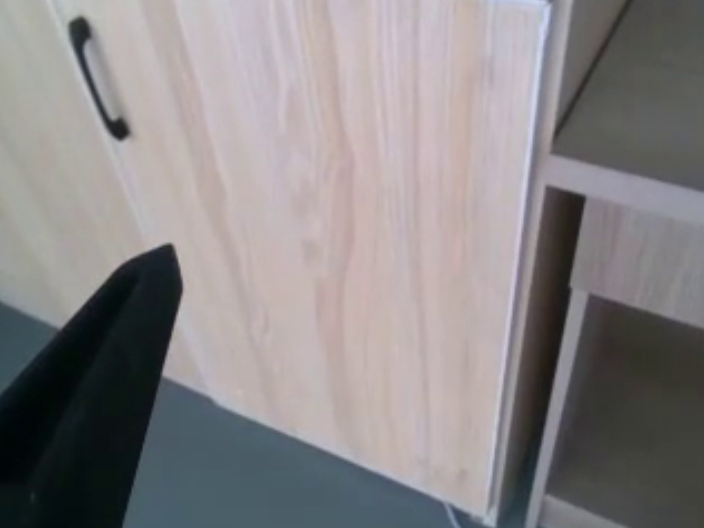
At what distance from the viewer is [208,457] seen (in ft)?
3.59

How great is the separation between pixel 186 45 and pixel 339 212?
0.19 m

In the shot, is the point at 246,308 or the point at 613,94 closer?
the point at 613,94

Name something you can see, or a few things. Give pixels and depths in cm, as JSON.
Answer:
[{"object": "cabinet", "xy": [310, 172], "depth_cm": 63.7}]

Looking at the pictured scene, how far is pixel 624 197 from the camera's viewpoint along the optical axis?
1.651 feet

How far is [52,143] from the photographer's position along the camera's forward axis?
795 millimetres

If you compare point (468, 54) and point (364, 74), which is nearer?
point (468, 54)

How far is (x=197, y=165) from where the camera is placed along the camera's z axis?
0.70m

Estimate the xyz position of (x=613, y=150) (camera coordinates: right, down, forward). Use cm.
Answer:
(18.5, -7.9, 51.1)

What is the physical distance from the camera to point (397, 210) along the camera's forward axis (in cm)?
62.3

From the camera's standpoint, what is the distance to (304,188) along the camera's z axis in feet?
2.15

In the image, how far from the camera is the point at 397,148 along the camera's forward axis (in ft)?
1.88

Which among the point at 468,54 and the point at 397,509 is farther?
the point at 397,509

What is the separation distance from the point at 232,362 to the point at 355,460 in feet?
0.72

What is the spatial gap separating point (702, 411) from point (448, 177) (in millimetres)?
632

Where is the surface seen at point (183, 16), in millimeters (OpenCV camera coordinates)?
(-129, -191, 580)

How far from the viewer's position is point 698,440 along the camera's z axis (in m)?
0.95

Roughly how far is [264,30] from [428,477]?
2.032 feet
